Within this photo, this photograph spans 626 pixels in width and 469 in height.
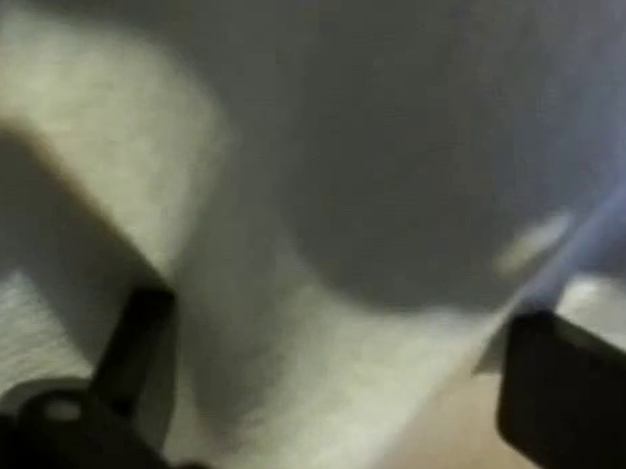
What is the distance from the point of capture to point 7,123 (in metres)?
0.131

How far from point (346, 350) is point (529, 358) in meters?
0.029

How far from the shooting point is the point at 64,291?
15.0cm

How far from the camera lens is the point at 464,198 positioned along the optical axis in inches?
5.34

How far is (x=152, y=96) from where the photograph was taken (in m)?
0.129

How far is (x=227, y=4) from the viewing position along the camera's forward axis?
0.120 meters

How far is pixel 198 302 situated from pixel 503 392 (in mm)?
50

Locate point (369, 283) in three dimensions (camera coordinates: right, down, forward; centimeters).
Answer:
(0.8, 0.7, 14.5)

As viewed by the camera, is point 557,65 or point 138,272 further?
point 138,272

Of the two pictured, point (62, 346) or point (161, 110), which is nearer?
point (161, 110)

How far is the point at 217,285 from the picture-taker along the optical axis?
0.147 metres

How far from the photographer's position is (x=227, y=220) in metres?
0.141

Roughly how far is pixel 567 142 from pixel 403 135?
2.0 centimetres

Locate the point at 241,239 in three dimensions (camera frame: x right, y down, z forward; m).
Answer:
(-0.010, 0.001, 0.142)

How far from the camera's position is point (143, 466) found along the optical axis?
101mm

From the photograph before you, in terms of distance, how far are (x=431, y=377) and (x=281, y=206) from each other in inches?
1.55

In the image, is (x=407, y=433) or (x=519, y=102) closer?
(x=519, y=102)

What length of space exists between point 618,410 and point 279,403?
48 mm

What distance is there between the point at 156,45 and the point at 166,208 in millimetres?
26

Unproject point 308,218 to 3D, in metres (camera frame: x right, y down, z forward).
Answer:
(-0.001, -0.002, 0.139)

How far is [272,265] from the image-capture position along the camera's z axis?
0.144 meters
